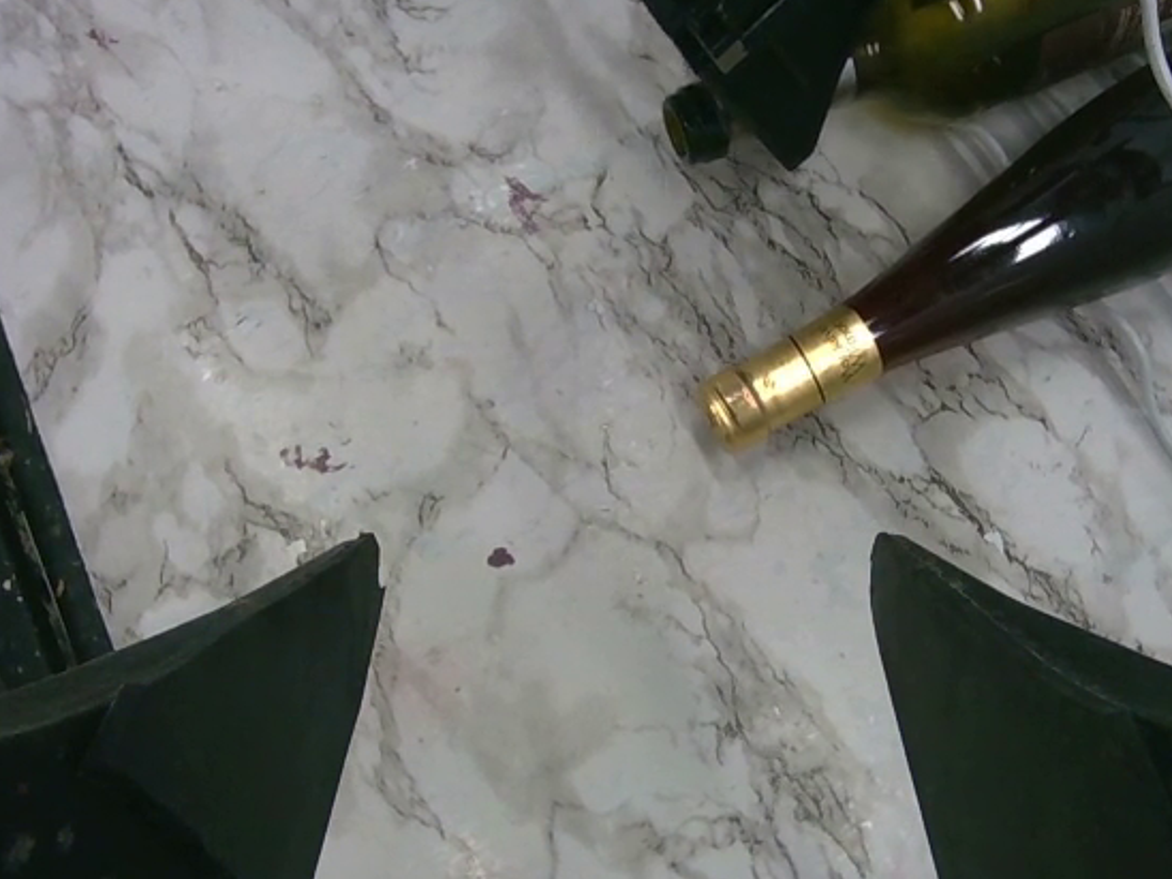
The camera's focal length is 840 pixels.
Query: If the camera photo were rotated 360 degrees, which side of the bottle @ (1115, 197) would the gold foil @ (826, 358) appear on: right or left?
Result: left
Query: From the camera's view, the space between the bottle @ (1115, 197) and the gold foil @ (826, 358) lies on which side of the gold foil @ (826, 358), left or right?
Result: right
